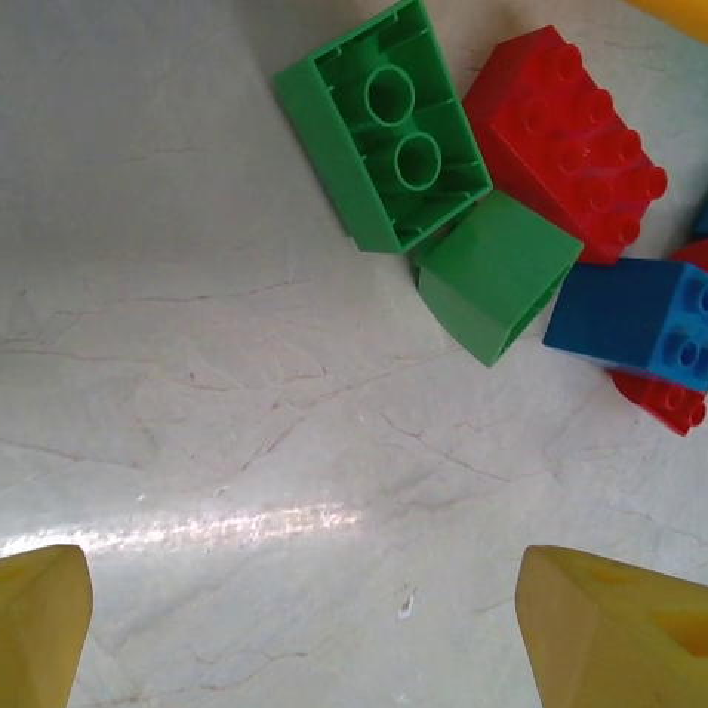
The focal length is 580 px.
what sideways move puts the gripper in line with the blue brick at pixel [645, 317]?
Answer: 98mm to the right.
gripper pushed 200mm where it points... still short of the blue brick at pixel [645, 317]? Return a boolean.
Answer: False
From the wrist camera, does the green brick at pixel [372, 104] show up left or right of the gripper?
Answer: Right.
